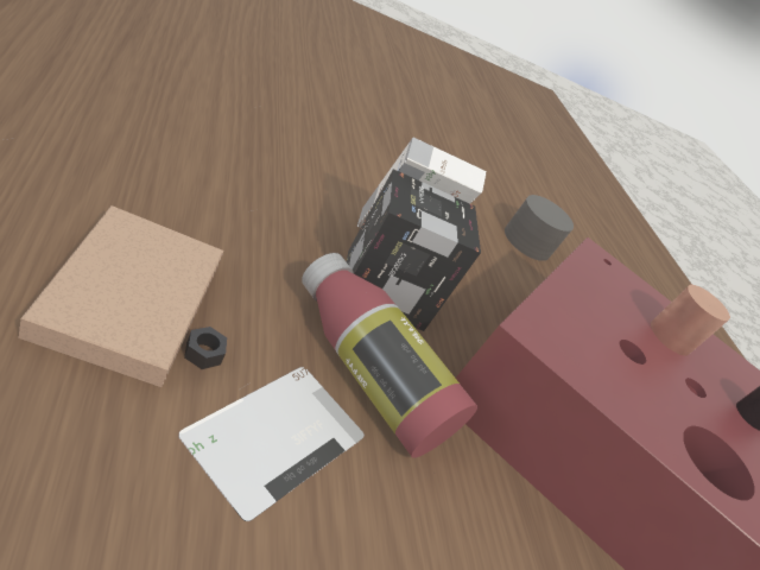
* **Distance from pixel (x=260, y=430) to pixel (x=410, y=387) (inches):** 3.2 inches
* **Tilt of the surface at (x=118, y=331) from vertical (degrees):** 90°
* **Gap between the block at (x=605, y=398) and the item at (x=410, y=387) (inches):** 0.5 inches
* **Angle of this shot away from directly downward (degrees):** 54°
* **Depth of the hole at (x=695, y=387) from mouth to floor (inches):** 0.2 inches
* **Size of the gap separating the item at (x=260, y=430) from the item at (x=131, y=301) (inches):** 1.0 inches
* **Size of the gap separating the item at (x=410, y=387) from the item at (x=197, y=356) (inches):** 2.3 inches
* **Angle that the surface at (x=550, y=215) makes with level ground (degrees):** 0°
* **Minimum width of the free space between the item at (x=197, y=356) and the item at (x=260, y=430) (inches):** 0.9 inches
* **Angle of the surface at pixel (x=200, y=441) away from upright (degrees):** 90°
